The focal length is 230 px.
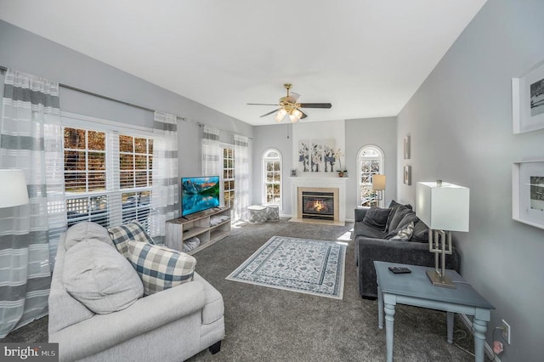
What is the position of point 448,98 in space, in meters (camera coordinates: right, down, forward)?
(2.02, -0.95, 2.58)

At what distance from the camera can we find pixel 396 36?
2314 millimetres

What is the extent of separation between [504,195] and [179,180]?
4266mm

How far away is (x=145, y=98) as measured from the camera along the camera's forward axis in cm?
353

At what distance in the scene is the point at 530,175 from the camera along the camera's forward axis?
1.36m

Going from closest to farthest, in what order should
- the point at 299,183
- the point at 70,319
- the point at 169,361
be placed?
1. the point at 70,319
2. the point at 169,361
3. the point at 299,183

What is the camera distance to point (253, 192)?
7.16 metres

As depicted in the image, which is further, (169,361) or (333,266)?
(333,266)

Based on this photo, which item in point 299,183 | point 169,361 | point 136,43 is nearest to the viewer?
point 169,361

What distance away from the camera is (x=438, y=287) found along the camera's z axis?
66.6 inches

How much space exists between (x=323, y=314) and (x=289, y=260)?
1.33 metres

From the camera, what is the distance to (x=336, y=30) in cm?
221

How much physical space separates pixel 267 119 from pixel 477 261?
5196 mm

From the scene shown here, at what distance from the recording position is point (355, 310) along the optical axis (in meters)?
2.36

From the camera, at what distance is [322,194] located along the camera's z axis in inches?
253

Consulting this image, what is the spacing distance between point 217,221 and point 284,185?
281cm

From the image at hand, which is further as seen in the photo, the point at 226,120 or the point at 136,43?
the point at 226,120

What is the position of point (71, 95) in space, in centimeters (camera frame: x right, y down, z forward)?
(-234, -100, 263)

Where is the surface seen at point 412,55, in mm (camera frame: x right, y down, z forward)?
(1703, -1518, 2725)

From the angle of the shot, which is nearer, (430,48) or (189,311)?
(189,311)

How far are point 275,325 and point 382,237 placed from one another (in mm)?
2164

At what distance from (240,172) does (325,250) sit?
10.4ft

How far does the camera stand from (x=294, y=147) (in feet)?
22.2
